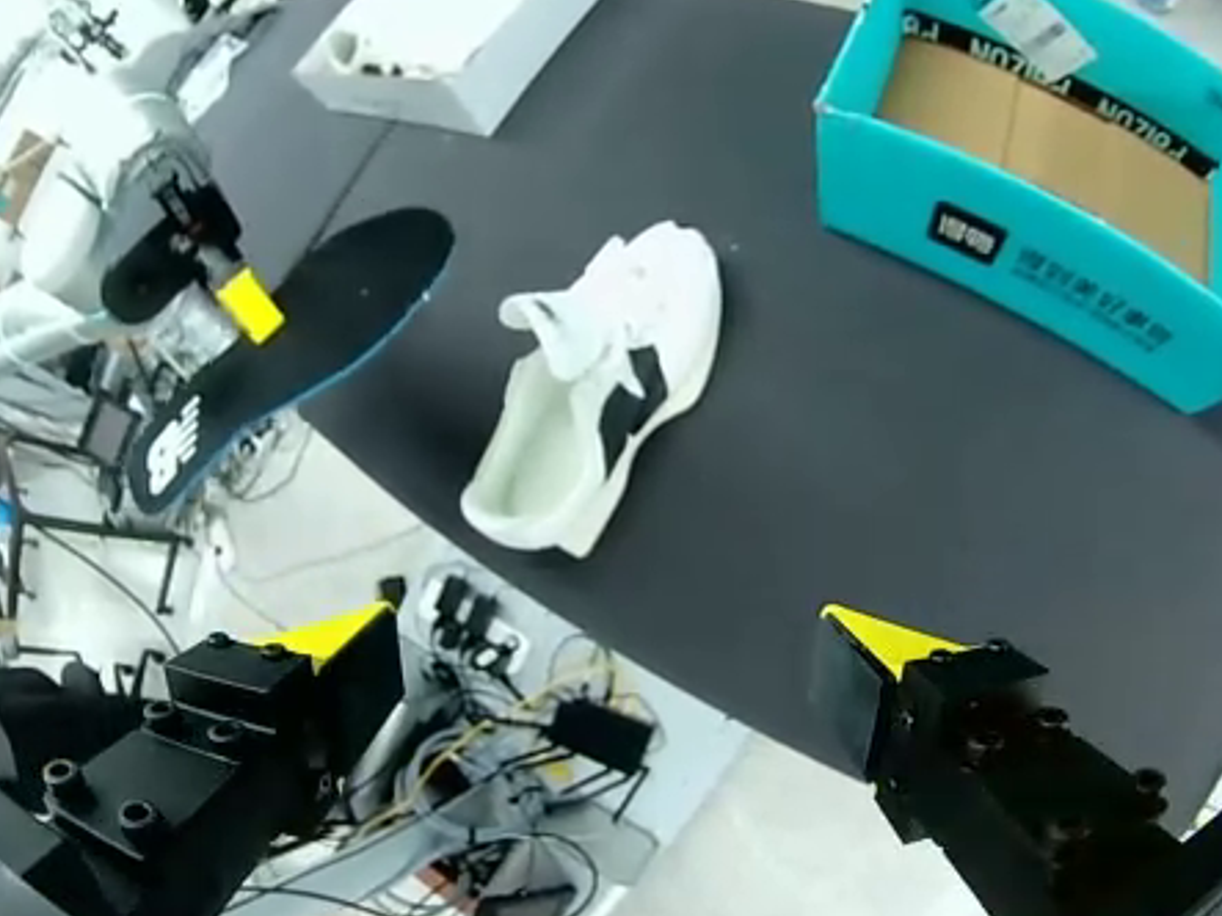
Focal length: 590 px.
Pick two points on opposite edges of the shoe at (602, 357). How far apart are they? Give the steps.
True size ≈ 24.2 cm
Edge pixels: (563, 549), (626, 244)
Size in pixels = √((626 - 563)² + (549 - 244)²) = 311 px
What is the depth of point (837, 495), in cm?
42.4
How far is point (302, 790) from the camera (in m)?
0.064
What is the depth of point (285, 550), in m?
1.551
